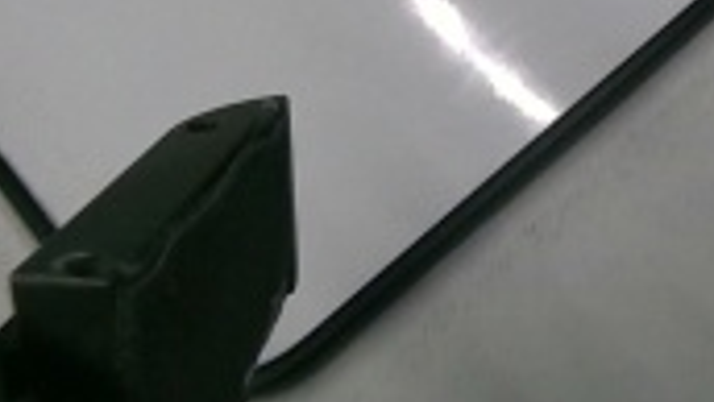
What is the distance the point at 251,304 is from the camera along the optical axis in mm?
88

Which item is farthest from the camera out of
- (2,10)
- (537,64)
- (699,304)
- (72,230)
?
(2,10)

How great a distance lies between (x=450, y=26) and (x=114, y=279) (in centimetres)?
10.2

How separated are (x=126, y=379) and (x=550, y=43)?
0.103m

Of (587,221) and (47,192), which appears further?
(47,192)

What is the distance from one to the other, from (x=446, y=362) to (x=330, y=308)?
1.9 centimetres

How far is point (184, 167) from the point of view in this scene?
0.083 meters

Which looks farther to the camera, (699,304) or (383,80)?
(383,80)

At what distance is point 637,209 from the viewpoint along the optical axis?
0.138 m

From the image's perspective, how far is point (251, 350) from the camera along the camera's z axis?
0.088 meters

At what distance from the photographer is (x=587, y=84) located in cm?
14.6

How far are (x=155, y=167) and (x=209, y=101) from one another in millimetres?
80

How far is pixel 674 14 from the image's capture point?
14.9cm

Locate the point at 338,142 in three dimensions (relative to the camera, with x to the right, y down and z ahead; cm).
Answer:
(-0.3, -1.0, 15.1)

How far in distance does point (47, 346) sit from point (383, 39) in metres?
0.101

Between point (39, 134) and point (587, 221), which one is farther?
point (39, 134)

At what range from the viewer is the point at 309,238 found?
0.476ft

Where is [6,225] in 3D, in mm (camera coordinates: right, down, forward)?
(-56, 3, 163)

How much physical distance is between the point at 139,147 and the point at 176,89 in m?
0.012

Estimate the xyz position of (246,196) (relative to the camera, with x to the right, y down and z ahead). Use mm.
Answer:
(-9, -1, 85)

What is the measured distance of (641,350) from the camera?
0.128 meters

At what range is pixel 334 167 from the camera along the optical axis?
0.149 m

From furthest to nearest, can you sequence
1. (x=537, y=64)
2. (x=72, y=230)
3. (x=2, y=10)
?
(x=2, y=10)
(x=537, y=64)
(x=72, y=230)
